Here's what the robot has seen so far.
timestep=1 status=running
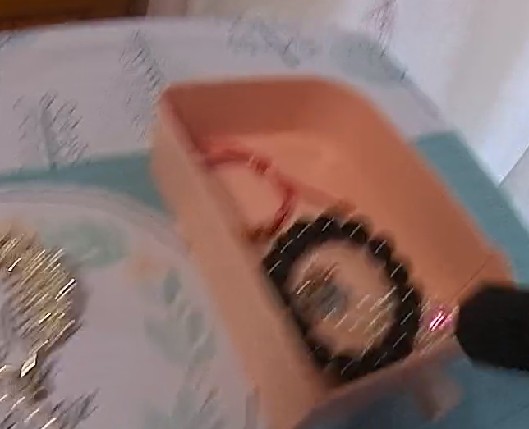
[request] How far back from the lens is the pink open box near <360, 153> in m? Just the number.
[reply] 0.315
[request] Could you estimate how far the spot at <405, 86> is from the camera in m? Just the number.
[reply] 0.438
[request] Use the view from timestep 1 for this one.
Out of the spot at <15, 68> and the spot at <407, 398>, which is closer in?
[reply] spot at <407, 398>
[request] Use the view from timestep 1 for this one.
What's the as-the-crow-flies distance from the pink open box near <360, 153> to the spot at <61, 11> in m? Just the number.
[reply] 0.670
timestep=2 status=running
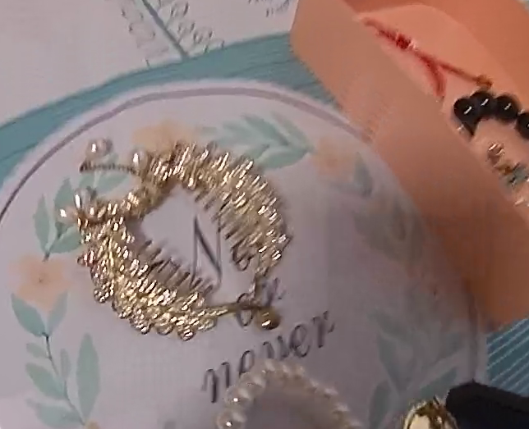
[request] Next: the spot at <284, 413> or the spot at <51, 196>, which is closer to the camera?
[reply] spot at <284, 413>
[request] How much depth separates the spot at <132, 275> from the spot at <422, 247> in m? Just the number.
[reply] 0.034
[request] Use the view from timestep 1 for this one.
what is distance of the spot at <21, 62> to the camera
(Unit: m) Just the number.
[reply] 0.317
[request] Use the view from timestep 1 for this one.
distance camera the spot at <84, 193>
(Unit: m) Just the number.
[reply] 0.249
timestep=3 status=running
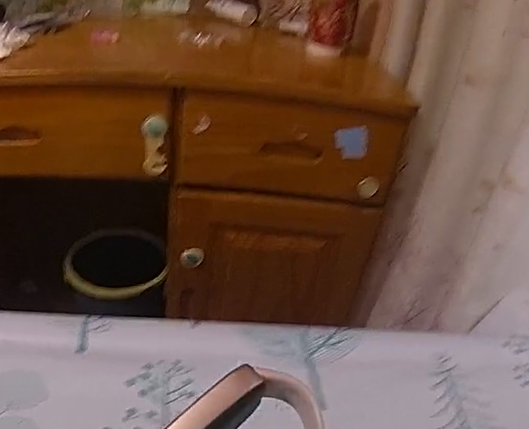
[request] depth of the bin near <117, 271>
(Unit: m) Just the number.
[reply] 1.110
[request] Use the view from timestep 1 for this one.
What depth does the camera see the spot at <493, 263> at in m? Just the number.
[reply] 0.240
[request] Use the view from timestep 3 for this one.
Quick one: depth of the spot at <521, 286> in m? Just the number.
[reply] 0.549
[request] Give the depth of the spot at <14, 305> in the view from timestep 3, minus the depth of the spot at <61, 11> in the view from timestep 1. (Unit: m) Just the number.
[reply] 0.330
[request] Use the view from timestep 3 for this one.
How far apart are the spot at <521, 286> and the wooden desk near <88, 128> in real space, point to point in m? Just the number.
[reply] 0.649
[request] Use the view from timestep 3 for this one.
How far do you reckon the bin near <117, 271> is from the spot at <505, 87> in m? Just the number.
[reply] 0.897
